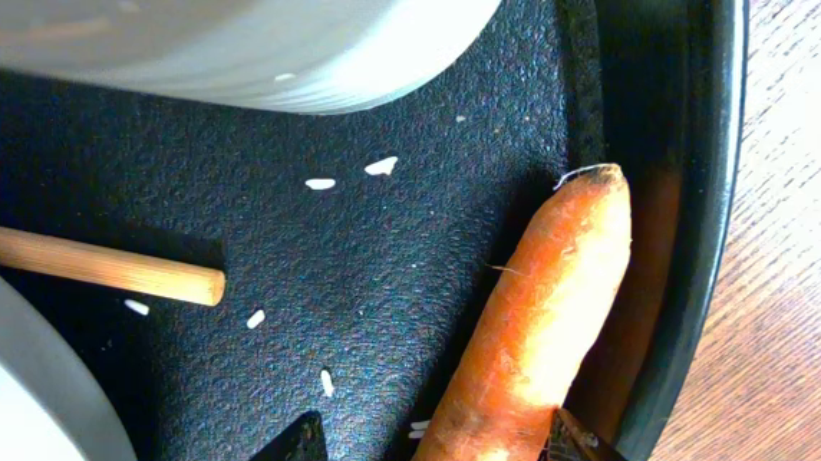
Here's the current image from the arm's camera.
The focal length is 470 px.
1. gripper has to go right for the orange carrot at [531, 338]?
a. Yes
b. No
a
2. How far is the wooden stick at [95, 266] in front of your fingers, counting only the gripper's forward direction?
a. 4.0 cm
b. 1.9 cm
b
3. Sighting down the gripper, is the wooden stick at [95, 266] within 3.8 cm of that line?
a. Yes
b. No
b
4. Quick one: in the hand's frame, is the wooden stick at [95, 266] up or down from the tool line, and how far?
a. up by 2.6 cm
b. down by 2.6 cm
a
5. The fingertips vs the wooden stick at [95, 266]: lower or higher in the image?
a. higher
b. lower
b
